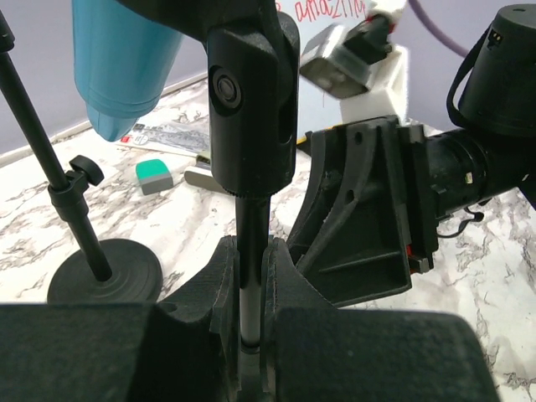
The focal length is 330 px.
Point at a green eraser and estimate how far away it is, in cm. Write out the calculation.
Location: (155, 177)
Endpoints: (138, 180), (168, 171)
Size in pixels = sqrt((168 - 138)^2 + (180 - 171)^2) = 31 px
Actual size ≈ 4.1 cm
Distance = focal length * actual size / size in pixels = 330 * 4.1 / 31 = 43.6 cm
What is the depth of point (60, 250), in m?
0.38
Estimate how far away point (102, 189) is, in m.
0.46
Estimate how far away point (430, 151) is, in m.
0.20
